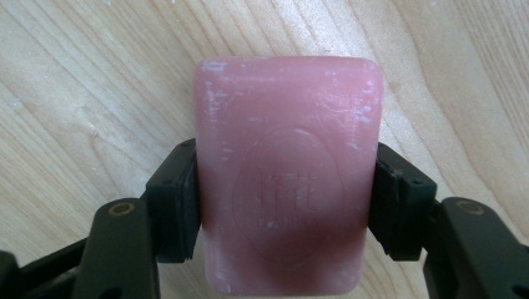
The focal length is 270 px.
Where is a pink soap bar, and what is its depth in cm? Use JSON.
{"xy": [287, 109], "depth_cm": 6.3}
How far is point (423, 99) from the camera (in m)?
0.101
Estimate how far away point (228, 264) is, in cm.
7.6
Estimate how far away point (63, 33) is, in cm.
9.3
